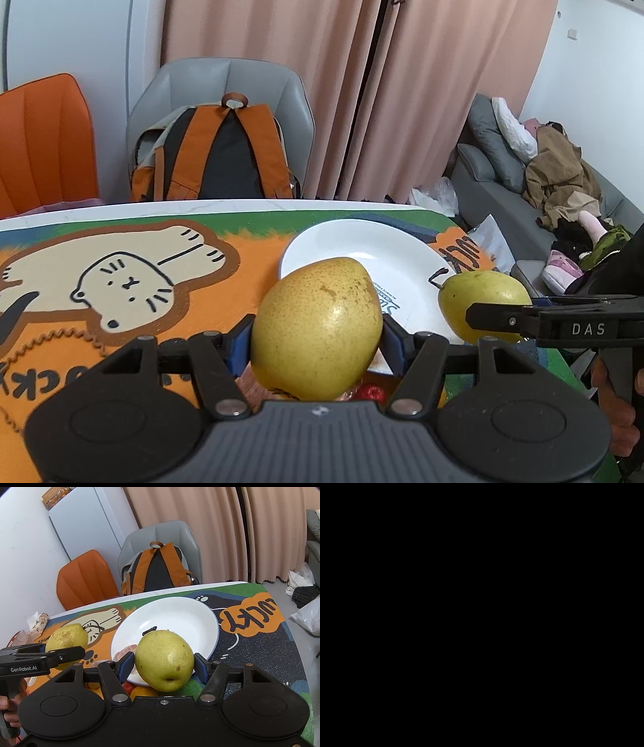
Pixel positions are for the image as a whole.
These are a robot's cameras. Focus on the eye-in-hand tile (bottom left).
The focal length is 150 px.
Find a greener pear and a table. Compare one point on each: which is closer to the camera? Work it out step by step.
Greener pear: pixel (165, 660), depth ≈ 11.6 cm
Table: pixel (260, 651), depth ≈ 21.9 cm
Comparison: 11.6 < 21.9
Answer: greener pear
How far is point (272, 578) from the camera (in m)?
1.354
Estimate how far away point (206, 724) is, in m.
0.042
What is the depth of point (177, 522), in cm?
64.9
